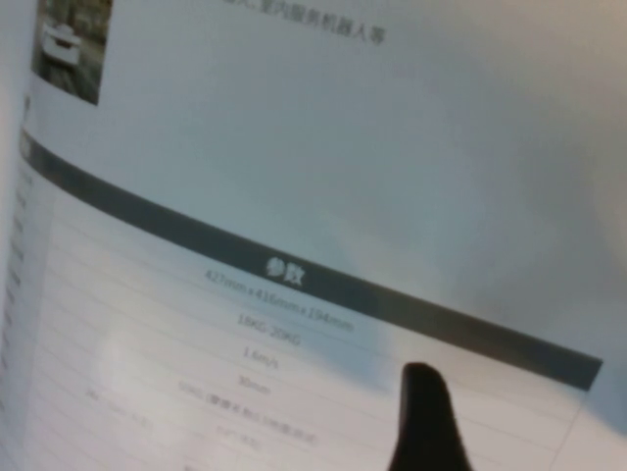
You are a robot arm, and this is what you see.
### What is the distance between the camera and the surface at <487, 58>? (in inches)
4.6 inches.

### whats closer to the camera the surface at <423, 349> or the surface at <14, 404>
The surface at <423, 349>.

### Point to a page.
<294, 196>

